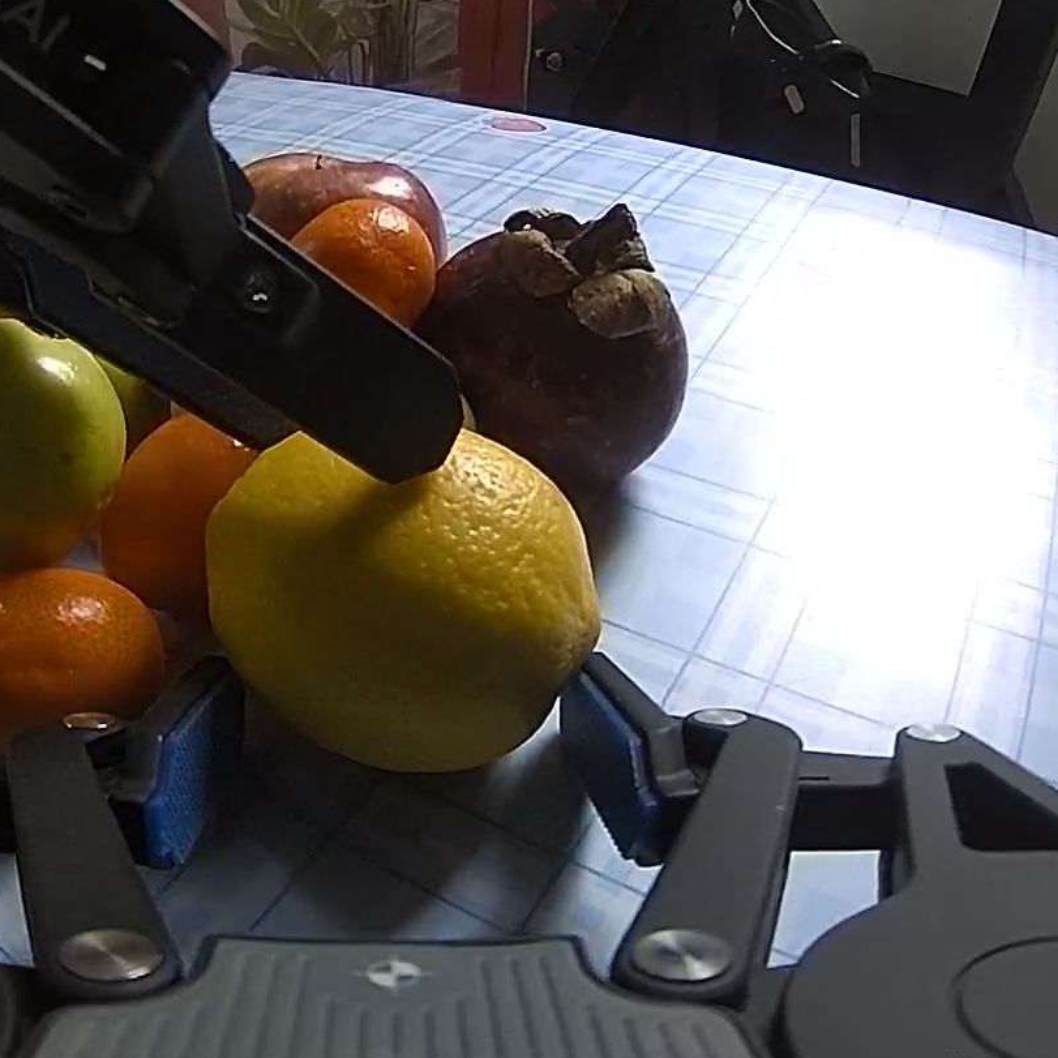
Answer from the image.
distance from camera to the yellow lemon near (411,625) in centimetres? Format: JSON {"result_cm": 11.6}
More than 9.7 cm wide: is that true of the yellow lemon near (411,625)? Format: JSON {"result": false}
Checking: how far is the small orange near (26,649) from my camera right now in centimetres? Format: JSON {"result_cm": 14.9}
